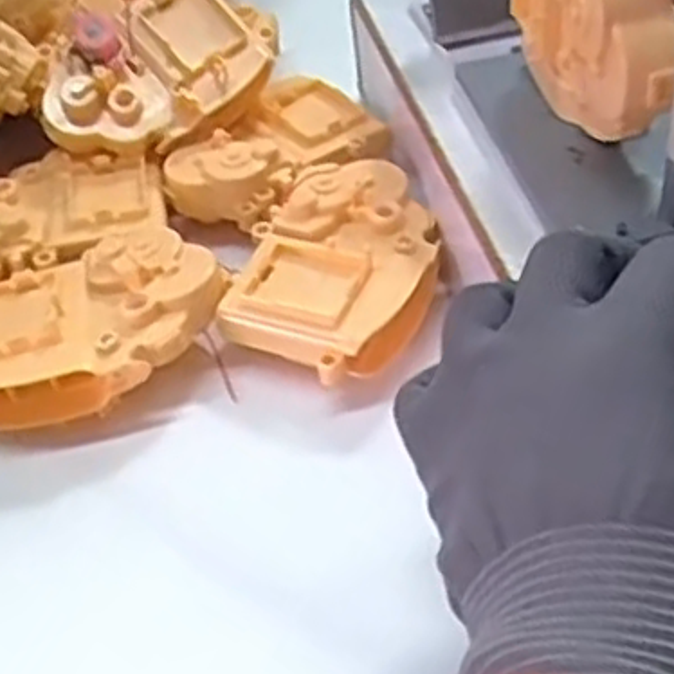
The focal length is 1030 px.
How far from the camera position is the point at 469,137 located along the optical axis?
0.38 meters

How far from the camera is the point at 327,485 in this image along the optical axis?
35.2cm

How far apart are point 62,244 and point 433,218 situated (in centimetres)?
15.1

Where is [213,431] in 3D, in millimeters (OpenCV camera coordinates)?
(-45, 34, 379)

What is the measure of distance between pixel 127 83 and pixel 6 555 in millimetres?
214

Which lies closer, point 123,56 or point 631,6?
point 631,6

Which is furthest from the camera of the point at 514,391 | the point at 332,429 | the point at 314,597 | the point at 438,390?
the point at 332,429

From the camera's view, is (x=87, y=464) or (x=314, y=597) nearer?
(x=314, y=597)

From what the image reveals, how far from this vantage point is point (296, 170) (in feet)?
1.45

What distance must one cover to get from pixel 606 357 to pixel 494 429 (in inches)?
1.28

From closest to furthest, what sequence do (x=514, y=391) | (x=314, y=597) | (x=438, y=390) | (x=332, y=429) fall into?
(x=514, y=391) → (x=438, y=390) → (x=314, y=597) → (x=332, y=429)

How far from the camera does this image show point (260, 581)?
1.102 feet

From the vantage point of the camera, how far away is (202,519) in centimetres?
35.2

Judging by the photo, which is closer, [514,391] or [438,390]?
[514,391]

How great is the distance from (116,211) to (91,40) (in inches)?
3.17

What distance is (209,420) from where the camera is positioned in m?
0.38

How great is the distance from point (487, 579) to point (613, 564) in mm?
36

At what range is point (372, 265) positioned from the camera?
0.39 m

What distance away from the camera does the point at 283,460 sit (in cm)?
36.5

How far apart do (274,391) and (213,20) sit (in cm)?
18.7

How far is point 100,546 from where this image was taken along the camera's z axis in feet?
1.15

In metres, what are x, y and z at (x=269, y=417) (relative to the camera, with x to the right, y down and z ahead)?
(-0.025, 0.029, 0.382)

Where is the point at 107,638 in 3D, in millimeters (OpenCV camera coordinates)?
(-73, 96, 335)
